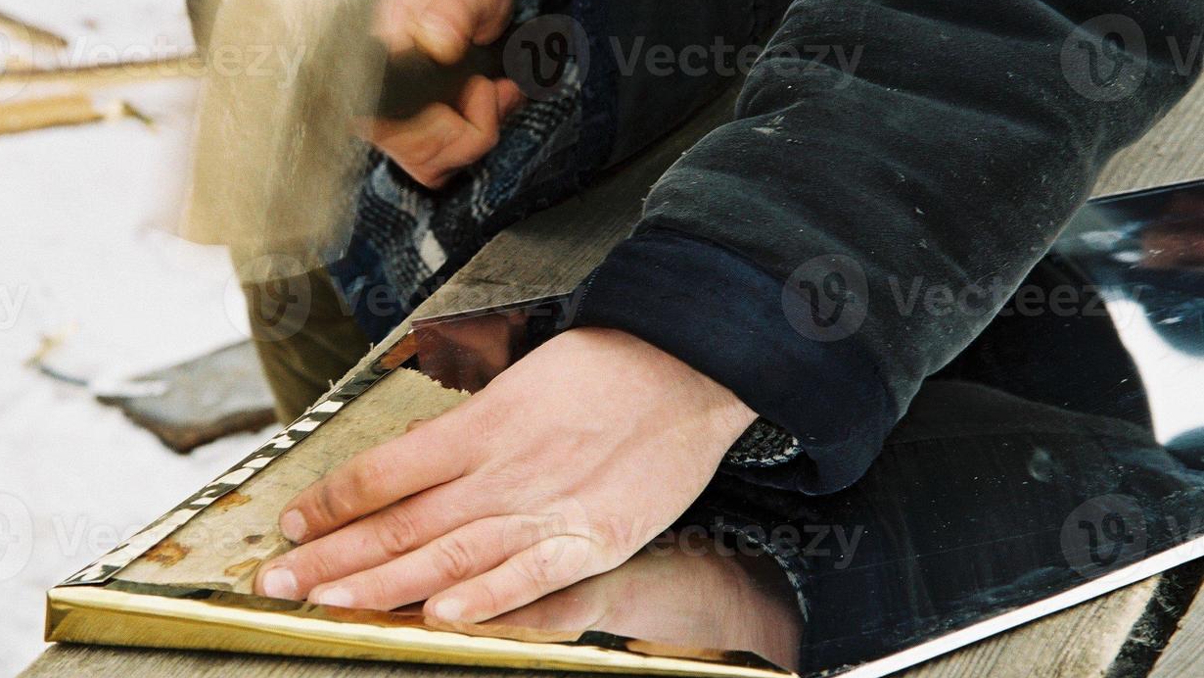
The distance between the camera and the jacket cuff at pixel (747, 352) comes out to 659 millimetres.
The distance between the camera and the gold metal trim at pixel (340, 635) comes out to 629 millimetres.
The distance from the camera to the hammer at pixel (293, 95) is 770 millimetres.
